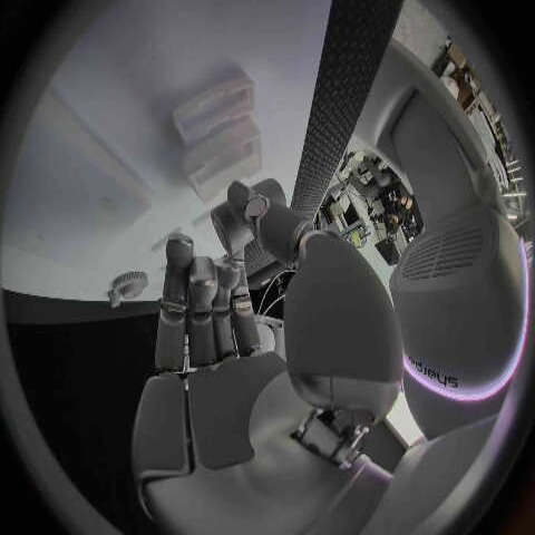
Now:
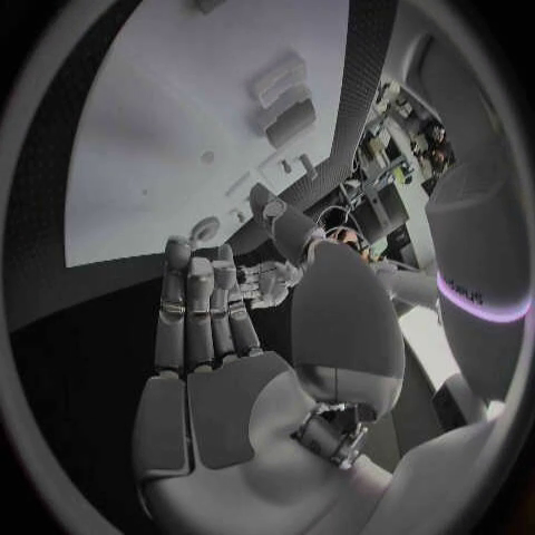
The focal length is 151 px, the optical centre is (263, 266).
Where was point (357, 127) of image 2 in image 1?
[321, 186]
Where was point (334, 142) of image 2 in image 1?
[292, 203]
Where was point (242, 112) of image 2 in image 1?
[155, 145]
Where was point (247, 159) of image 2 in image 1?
[173, 213]
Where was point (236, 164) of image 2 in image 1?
[157, 216]
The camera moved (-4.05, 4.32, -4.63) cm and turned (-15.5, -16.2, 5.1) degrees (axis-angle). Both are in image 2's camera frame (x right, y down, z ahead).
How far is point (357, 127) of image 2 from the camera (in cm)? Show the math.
Match in image 1: (321, 186)
Lens distortion: too large to triangulate
Depth ~ 26.3 cm
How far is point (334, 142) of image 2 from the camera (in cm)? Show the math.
Match in image 1: (292, 203)
Lens distortion: too large to triangulate
Depth ~ 28.2 cm
